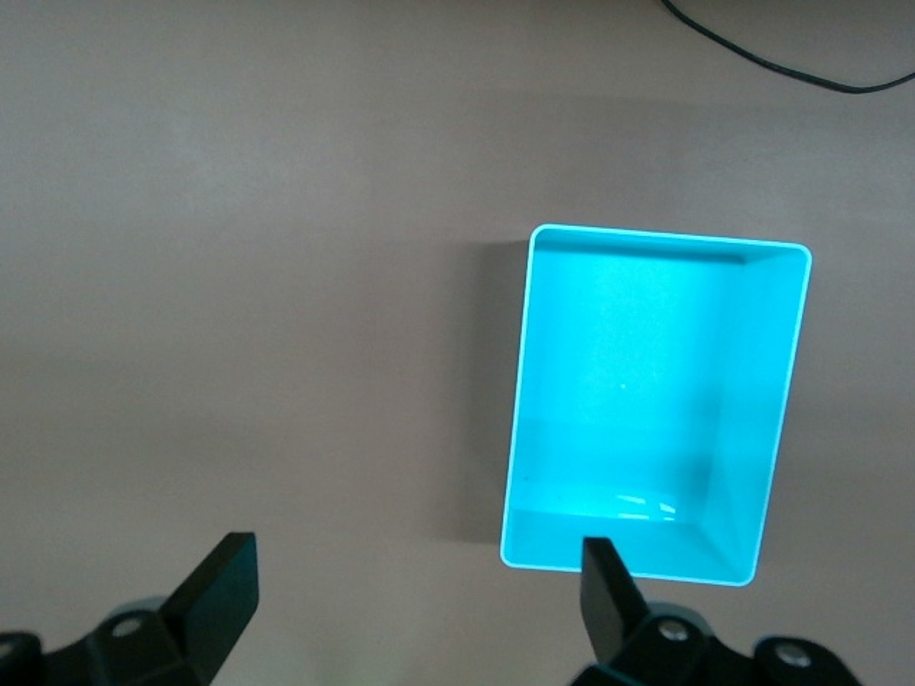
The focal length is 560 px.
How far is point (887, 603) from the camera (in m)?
0.584
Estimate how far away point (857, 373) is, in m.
0.548
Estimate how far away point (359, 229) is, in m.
0.547
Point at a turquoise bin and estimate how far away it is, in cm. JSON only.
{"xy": [659, 336], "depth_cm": 55.3}
